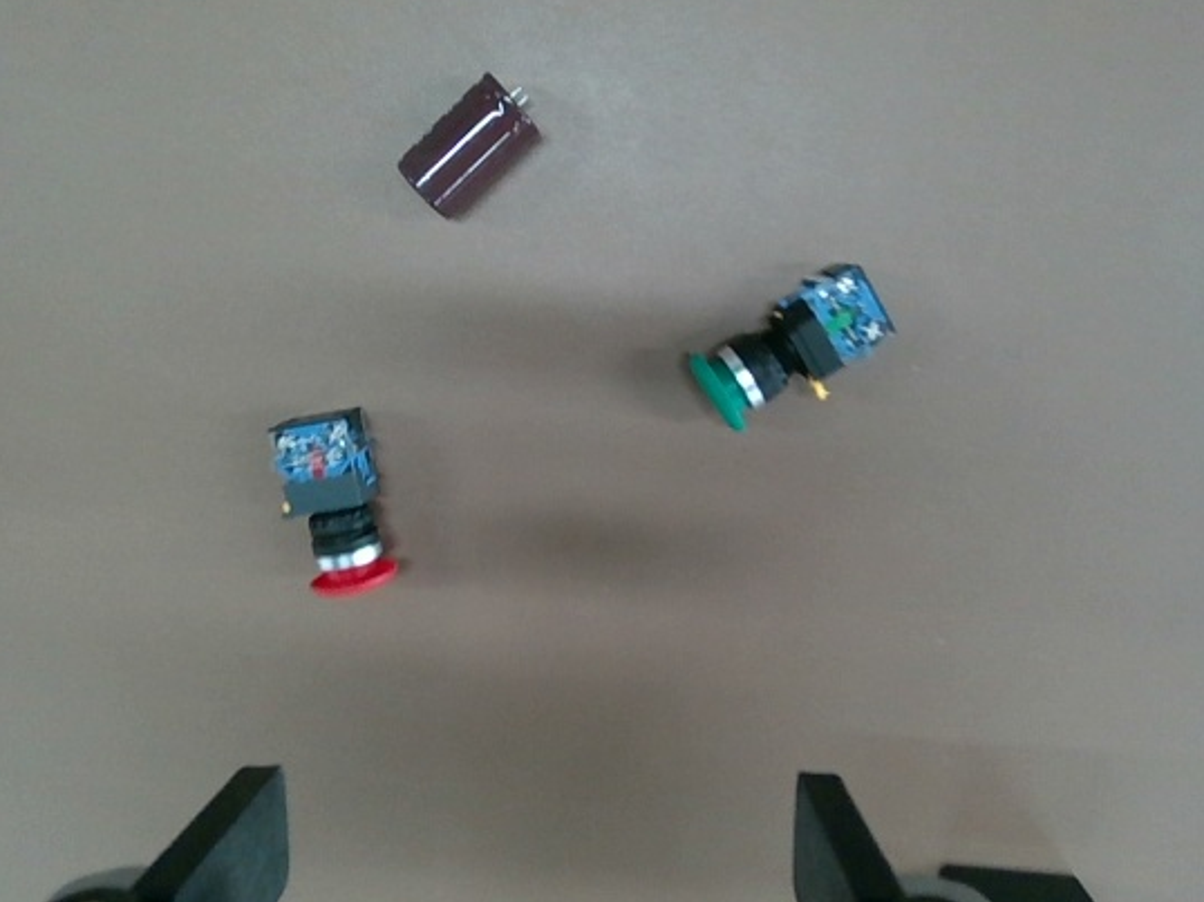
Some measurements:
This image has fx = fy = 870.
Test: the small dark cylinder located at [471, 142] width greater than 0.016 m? Yes
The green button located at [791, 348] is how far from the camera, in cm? 35.6 cm
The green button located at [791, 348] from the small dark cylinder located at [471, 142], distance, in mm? 151 mm
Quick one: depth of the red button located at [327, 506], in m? 0.370 m
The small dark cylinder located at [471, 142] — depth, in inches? 13.1 in
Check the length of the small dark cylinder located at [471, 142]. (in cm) 5.6 cm
